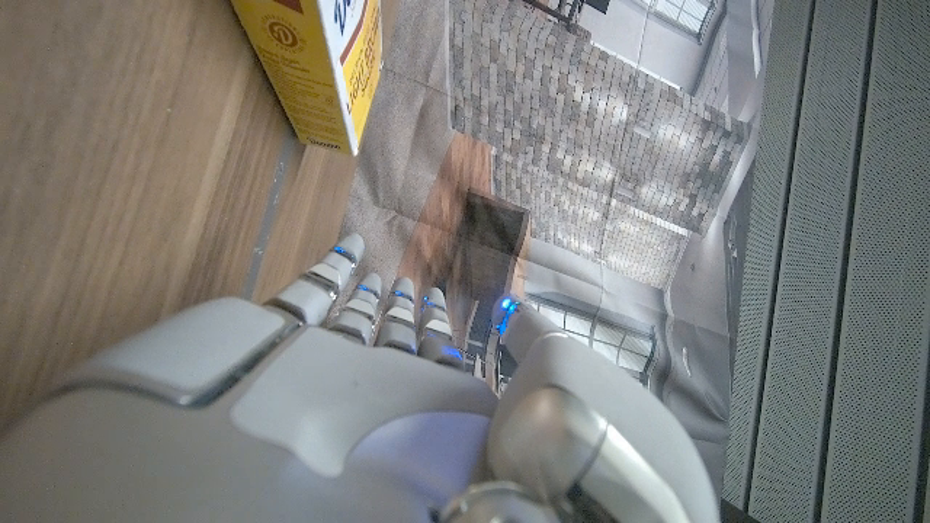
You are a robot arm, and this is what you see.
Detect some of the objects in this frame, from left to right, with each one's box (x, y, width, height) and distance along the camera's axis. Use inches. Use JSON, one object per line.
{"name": "gray perforated panel", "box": [722, 0, 89, 508], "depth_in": 53.7}
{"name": "gray perforated panel", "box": [748, 0, 124, 522], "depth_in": 44.5}

